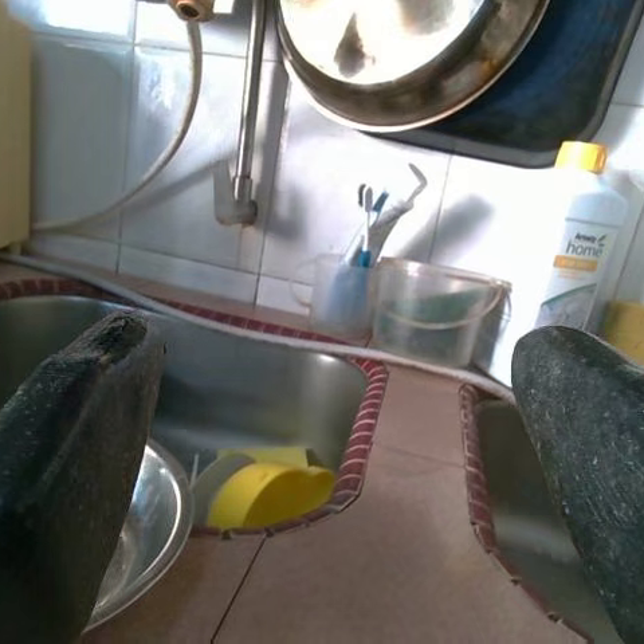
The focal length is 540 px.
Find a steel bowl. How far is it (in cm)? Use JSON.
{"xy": [384, 66], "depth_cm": 49.9}
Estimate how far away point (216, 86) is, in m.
0.620
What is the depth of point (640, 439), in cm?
6.7
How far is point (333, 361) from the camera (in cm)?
55.1
